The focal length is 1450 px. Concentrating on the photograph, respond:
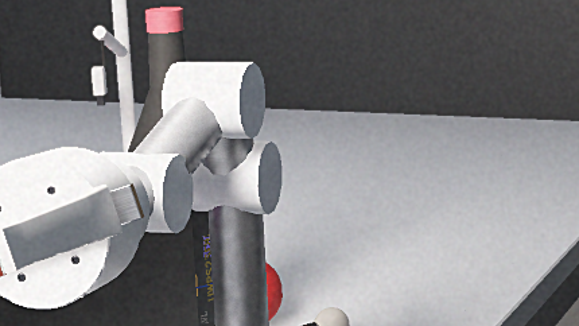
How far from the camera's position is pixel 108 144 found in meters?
2.122

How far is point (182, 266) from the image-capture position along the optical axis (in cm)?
115.9

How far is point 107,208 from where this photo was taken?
2.509ft

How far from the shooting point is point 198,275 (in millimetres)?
1200

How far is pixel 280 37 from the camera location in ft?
7.525

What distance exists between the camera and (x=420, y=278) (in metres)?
1.437

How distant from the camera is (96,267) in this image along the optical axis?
786 millimetres

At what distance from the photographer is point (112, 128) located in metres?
2.237

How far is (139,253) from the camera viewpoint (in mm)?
1097

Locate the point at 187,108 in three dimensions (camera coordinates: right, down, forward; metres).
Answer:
(-0.068, -0.037, 0.975)
